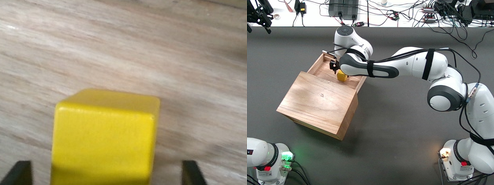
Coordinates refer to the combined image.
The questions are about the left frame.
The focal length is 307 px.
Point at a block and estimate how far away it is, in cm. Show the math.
Pixel: (105, 150)
Edge pixels: (52, 143), (154, 154)
Size in the image = √((154 − 52)² + (154 − 143)²) = 103 px
True size ≈ 4.8 cm
Distance = focal length × true size / size in the image = 307 × 4.8 / 103 = 14.3 cm
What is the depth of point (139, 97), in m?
0.180
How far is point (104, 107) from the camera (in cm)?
14.3
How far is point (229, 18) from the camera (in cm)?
14.3
